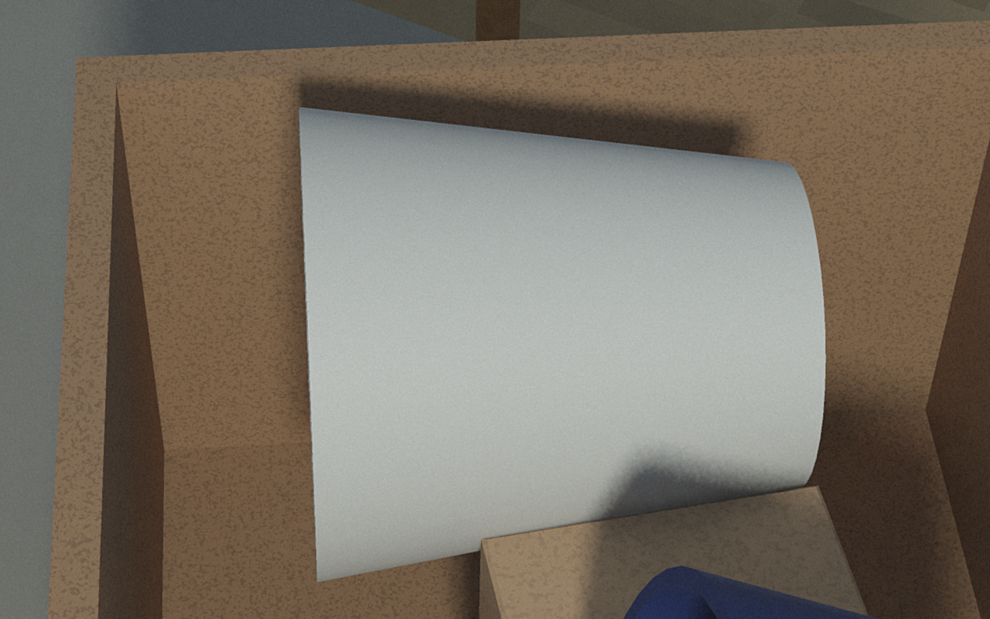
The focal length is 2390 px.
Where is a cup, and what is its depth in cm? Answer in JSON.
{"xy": [545, 333], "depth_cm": 41.3}
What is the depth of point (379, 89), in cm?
48.8
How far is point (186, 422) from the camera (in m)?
0.561
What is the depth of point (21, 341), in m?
0.594
